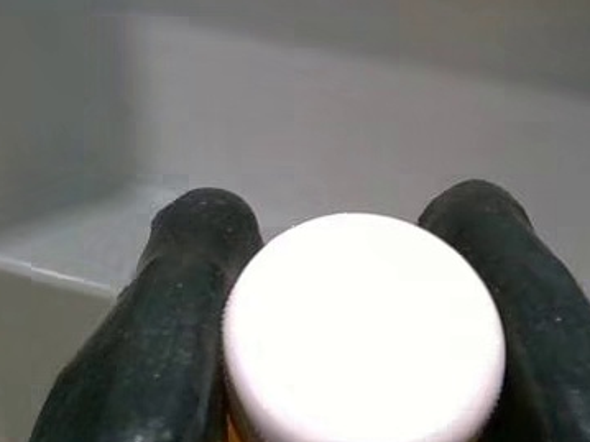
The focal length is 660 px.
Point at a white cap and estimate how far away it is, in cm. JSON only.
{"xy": [365, 352], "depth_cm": 6.4}
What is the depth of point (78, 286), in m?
0.291
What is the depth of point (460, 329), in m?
0.065
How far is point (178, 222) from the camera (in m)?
0.082
